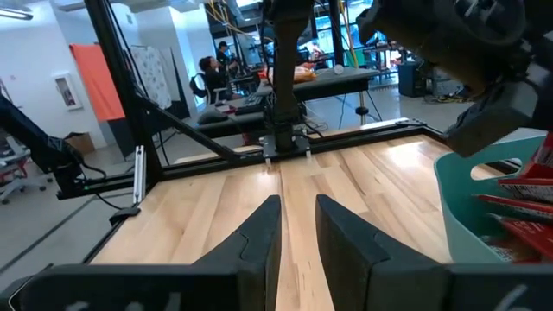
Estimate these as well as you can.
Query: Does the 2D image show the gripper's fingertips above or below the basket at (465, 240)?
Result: above
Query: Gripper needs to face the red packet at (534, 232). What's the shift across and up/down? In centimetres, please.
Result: right by 22.5cm, down by 9.7cm
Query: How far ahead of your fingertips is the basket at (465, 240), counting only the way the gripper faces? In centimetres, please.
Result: about 13.4cm
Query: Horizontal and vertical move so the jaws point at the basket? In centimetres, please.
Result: right by 17.9cm, down by 12.0cm
